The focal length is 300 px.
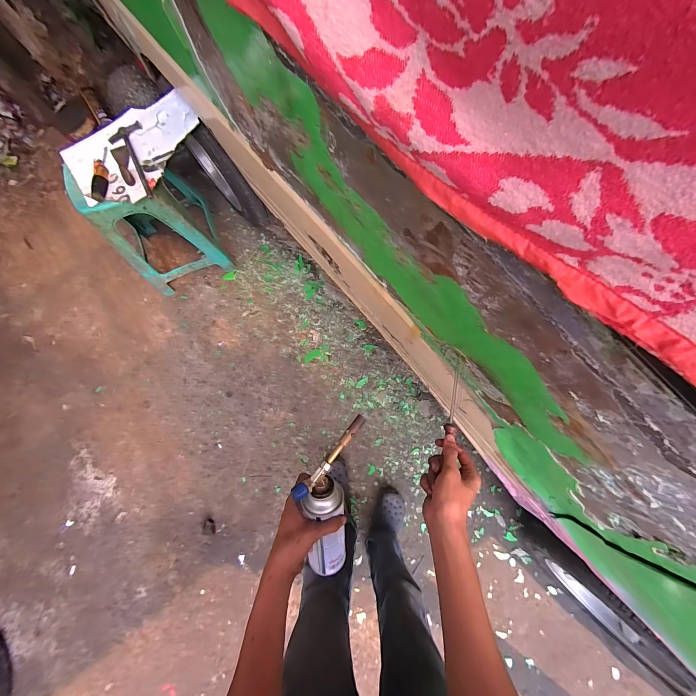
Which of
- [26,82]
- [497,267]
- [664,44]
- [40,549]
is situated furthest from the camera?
[26,82]

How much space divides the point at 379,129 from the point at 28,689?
199.1 cm

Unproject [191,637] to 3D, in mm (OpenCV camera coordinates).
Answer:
(-520, 962, 1012)

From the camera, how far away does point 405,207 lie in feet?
1.193

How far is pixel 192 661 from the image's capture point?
1003 millimetres

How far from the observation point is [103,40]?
1363mm

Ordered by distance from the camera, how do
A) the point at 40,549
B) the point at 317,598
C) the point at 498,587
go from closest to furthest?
the point at 317,598
the point at 498,587
the point at 40,549

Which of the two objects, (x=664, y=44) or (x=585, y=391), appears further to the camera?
(x=585, y=391)

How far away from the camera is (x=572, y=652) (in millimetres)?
1012

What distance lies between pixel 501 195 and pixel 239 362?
1142 mm

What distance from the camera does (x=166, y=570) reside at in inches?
43.62

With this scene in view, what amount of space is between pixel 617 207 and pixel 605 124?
0.158 feet

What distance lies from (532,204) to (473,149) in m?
0.065

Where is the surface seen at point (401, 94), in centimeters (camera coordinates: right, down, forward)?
(4.4, -21.1, 25.3)

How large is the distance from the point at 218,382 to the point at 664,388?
1276mm

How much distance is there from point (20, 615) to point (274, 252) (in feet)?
5.430

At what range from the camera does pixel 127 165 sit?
2.856 ft

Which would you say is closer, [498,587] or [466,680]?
[466,680]

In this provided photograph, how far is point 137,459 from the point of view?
3.854ft

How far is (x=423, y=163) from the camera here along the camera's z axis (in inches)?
11.10

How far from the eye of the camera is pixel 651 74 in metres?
0.142

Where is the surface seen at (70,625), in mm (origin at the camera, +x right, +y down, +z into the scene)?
(-1004, 1006, 1101)
